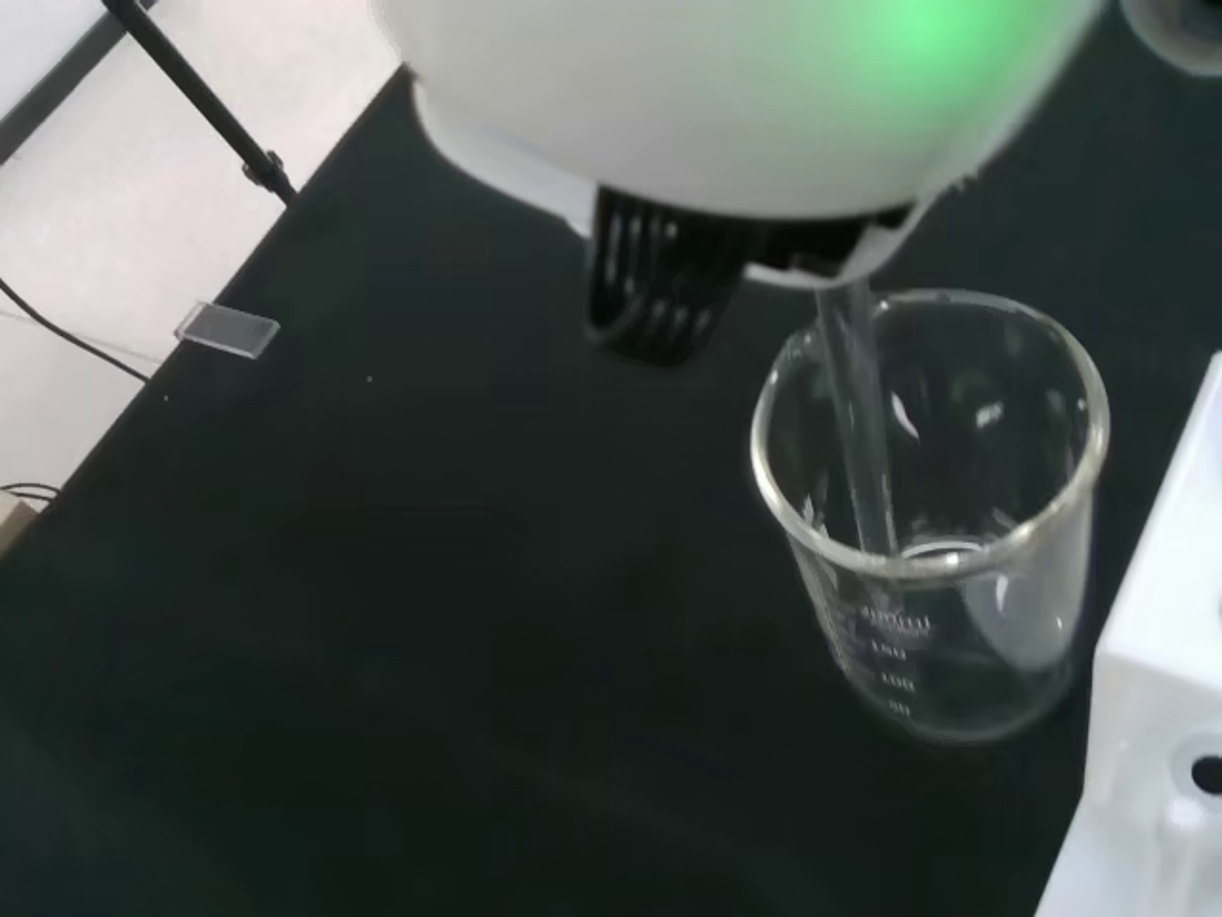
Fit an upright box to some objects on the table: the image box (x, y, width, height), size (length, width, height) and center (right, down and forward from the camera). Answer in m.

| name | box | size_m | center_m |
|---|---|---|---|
| glass beaker | [750, 290, 359, 453] | [0.066, 0.065, 0.098] | [0.074, 0.019, 0.268] |

